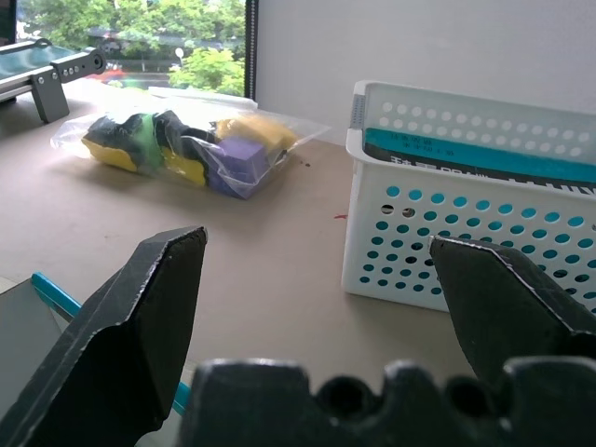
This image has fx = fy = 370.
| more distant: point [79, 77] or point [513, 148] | point [79, 77] |
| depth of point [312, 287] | 29.7 cm |
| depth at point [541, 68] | 46.3 cm |
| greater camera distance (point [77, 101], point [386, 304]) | point [77, 101] |
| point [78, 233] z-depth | 33.1 cm |
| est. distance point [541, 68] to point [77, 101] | 69.6 cm |
